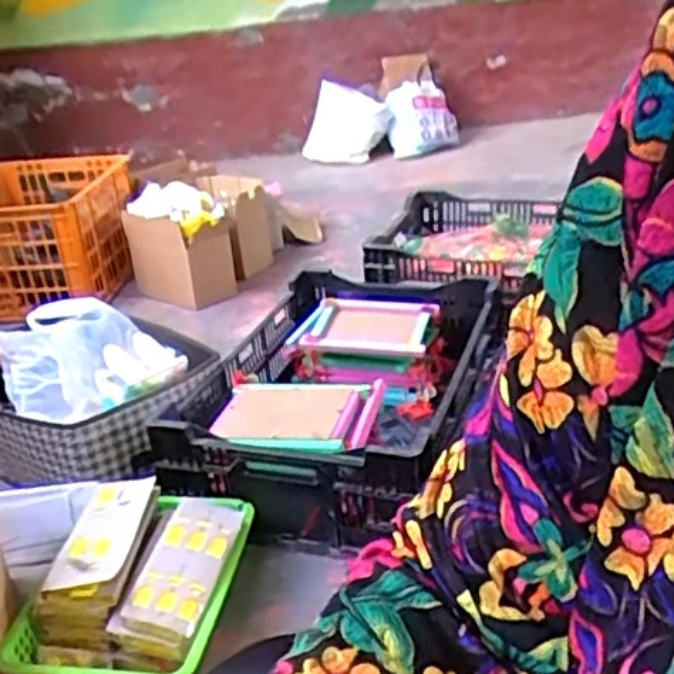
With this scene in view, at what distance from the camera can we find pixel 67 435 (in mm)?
1167

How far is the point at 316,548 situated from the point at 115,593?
0.993 feet

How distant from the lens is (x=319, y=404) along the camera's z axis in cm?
124.3

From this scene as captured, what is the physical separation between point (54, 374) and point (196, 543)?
511 mm

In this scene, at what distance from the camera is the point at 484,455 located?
0.30 m

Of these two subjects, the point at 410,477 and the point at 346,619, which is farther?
the point at 410,477

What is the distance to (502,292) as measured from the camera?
150.2 cm

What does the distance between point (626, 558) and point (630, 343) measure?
68 millimetres

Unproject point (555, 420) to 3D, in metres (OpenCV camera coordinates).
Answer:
(0.070, 0.027, 0.261)

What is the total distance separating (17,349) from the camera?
4.699 ft

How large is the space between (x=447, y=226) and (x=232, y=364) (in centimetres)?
75.8

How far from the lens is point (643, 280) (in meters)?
0.22

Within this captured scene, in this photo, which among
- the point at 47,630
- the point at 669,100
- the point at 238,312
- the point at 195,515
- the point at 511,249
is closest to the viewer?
the point at 669,100

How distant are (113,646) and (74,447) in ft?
1.10

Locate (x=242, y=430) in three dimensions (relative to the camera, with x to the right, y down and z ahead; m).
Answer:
(-0.138, 0.136, 1.178)

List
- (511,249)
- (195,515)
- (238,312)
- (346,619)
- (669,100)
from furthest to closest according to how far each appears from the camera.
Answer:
1. (238,312)
2. (511,249)
3. (195,515)
4. (346,619)
5. (669,100)

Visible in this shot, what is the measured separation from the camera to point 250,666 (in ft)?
1.32

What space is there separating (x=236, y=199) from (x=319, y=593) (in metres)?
1.25

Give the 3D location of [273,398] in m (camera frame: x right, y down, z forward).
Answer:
(-0.096, 0.094, 1.223)

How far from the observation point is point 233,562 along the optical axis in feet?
3.33

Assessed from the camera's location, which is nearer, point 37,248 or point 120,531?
point 120,531

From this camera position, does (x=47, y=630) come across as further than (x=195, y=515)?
No

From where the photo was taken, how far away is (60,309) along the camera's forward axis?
1.42 metres
